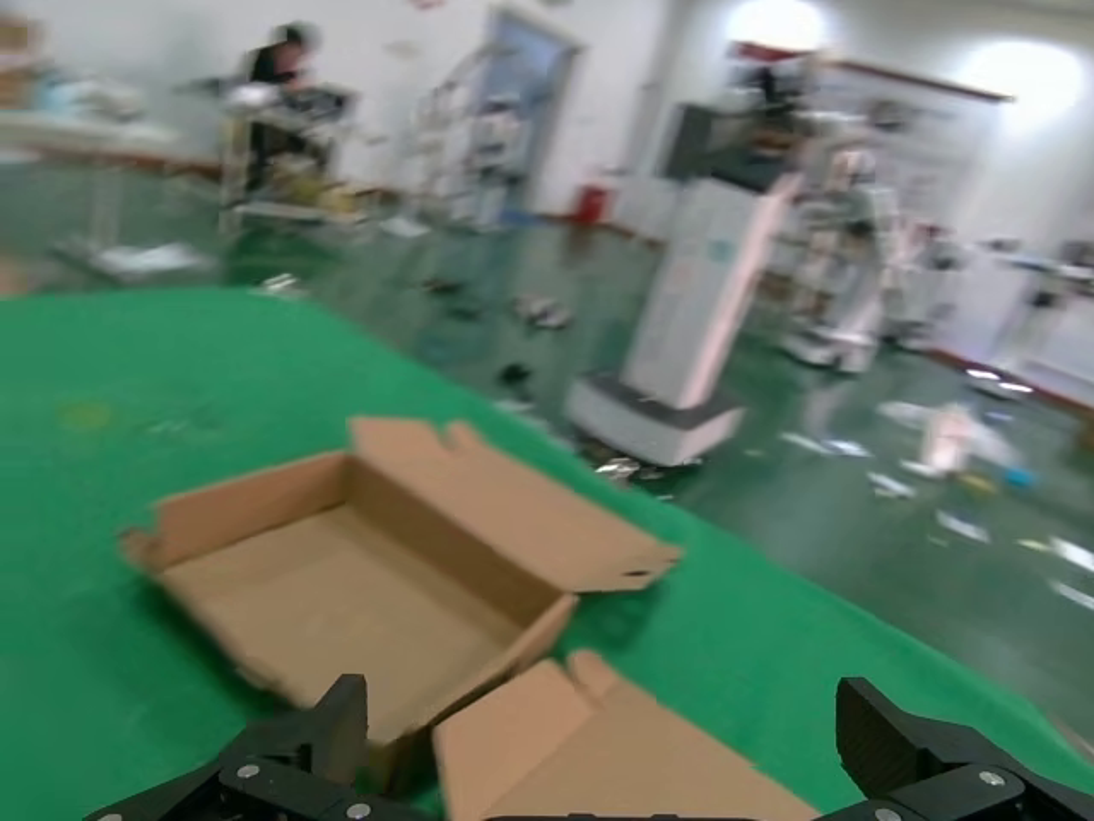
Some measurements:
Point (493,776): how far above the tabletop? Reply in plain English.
It's 44 millimeters up.

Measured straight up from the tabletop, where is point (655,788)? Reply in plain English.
Its height is 16 millimeters.

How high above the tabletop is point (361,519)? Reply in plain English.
It's 0 millimeters up.

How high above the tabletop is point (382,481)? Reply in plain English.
Its height is 45 millimeters.

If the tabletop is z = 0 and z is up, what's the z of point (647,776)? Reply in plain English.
It's 16 millimeters up.

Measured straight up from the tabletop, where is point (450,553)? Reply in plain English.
Its height is 21 millimeters.

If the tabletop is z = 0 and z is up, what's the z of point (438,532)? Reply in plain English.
Its height is 32 millimeters.

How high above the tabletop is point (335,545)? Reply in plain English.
Its height is 0 millimeters.

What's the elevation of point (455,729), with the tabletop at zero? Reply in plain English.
It's 61 millimeters up.

